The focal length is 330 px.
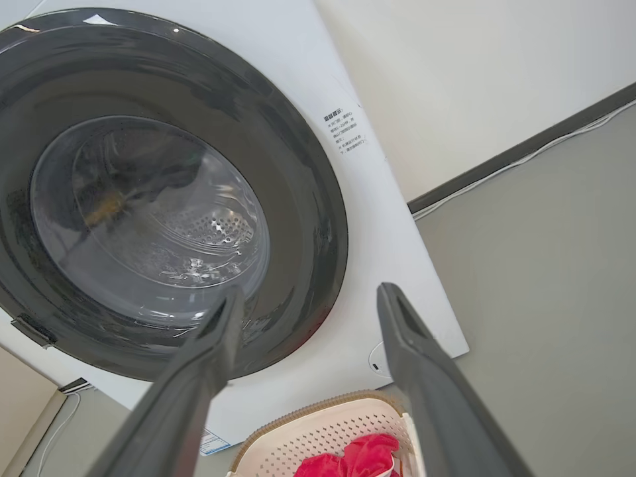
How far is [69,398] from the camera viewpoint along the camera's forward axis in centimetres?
131.4

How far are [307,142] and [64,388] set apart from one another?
164.9 cm

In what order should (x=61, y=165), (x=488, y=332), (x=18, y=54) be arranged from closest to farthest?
(x=18, y=54)
(x=61, y=165)
(x=488, y=332)

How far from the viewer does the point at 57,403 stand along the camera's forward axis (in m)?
1.273

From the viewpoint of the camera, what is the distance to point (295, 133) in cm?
32.0

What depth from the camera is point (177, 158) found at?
393 mm

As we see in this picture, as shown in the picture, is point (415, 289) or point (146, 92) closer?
point (146, 92)

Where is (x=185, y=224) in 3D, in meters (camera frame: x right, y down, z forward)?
(-0.185, -0.019, 0.448)

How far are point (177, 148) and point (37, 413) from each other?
1.454 meters

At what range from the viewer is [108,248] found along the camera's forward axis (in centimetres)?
45.1

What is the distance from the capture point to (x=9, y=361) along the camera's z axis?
117.5 centimetres

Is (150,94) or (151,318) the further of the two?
(151,318)

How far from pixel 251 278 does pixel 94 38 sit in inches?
12.48

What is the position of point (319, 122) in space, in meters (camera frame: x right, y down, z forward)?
(0.002, -0.127, 0.357)

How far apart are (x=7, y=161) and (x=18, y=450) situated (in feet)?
4.405

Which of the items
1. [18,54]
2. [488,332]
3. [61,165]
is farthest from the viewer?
[488,332]

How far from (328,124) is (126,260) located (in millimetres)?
349

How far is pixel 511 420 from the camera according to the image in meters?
0.476

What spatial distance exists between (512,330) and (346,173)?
1.406 feet

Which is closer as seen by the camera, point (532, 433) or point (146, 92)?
point (146, 92)

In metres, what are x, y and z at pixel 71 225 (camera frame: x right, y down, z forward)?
(-0.330, -0.017, 0.419)

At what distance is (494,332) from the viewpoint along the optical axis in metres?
0.587

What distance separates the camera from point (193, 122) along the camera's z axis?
12.46 inches
